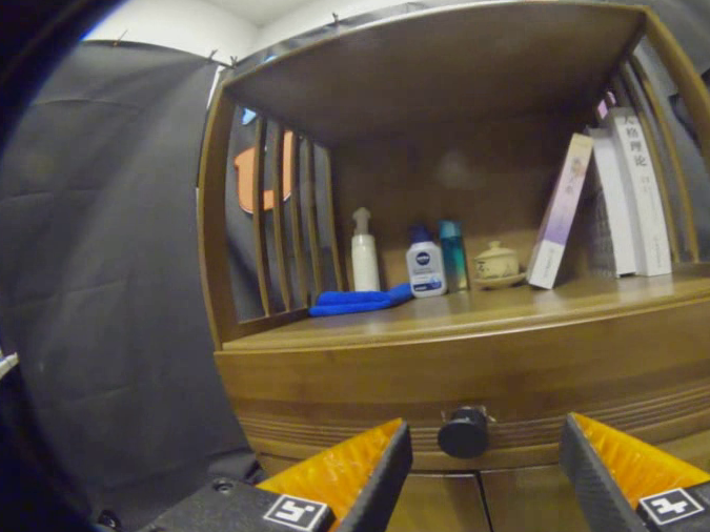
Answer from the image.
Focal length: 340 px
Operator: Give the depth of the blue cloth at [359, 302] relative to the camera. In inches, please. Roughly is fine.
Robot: 20
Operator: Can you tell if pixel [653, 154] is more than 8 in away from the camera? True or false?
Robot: true
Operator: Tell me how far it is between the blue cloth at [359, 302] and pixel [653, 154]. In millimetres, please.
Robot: 474
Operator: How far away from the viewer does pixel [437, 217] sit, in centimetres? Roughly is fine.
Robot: 60
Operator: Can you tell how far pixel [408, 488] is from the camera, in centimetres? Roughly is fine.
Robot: 26
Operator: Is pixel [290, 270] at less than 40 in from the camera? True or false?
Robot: true
